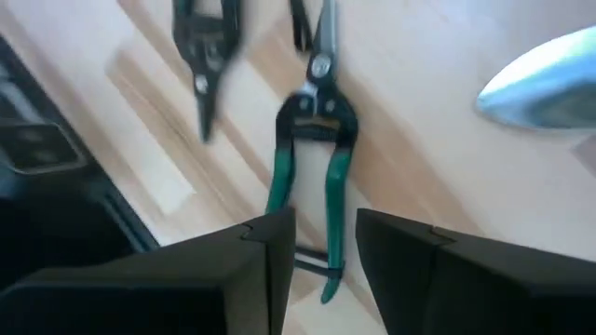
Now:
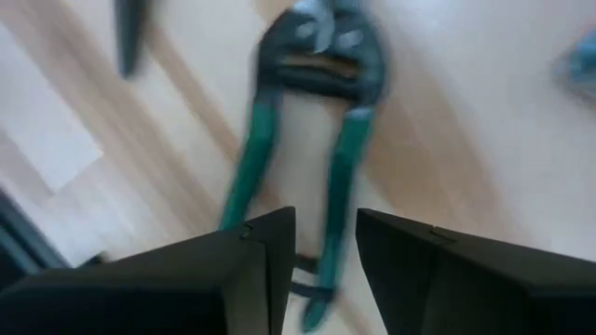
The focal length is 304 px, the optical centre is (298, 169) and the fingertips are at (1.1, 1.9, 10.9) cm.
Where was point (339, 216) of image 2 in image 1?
[338, 217]
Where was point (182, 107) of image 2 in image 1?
[238, 160]
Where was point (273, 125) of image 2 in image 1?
[292, 163]
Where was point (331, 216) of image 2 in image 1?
[331, 217]
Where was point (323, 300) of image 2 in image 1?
[337, 276]
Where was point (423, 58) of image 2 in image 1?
[385, 110]
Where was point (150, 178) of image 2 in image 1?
[222, 205]
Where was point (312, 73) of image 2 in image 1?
[313, 129]
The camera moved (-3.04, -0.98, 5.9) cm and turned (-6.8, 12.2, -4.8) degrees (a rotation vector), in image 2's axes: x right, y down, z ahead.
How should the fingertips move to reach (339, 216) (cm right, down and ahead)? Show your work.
Same point in image 1: (338, 217)
Lens distortion: small
With the camera's turn undone = (338, 217) rotated by (6.8, -12.2, 4.8) degrees = (270, 181)
Shift in x = 270 − 339 = -69 px
Pixels from centre = 270 − 298 = -28 px
Depth = (focal length × move right − pixels from centre × move ahead) / shift = (304 × (-3.04) − (-28) × 5.9) / (-69) = (-924.16 − (-165.2)) / (-69) = -758.96 / (-69) = 11.0 cm
Right of the camera = (x − centre x) × depth / focal length = (339 − 298) × 11.0 / 304 = 1.5 cm
Down from the camera = (y − centre y) × depth / focal length = (216 − 169) × 11.0 / 304 = 1.7 cm
Offset = (right, down, depth) − fingertips = (1.5, 1.7, 11.0) − (1.1, 1.9, 10.9) = (0.4, -0.2, 0.1) cm
Is that point where the fingertips would close? yes
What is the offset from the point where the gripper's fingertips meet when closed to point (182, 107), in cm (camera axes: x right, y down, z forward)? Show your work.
Same point in image 1: (238, 160)
Lens distortion: small
With the camera's turn undone = (238, 160) rotated by (6.8, -12.2, 4.8) degrees = (168, 113)
Shift in x = 168 − 182 = -14 px
Pixels from centre = 168 − 298 = -130 px
Depth = (focal length × move right − pixels from centre × move ahead) / shift = (304 × (-3.04) − (-130) × 5.9) / (-14) = (-924.16 − (-767)) / (-14) = -157.16 / (-14) = 11.2 cm
Right of the camera = (x − centre x) × depth / focal length = (182 − 298) × 11.2 / 304 = -4.3 cm
Down from the camera = (y − centre y) × depth / focal length = (107 − 169) × 11.2 / 304 = -2.3 cm
Offset = (right, down, depth) − fingertips = (-4.3, -2.3, 11.2) − (1.1, 1.9, 10.9) = (-5.4, -4.2, 0.3) cm
Is that point where the fingertips would close? no
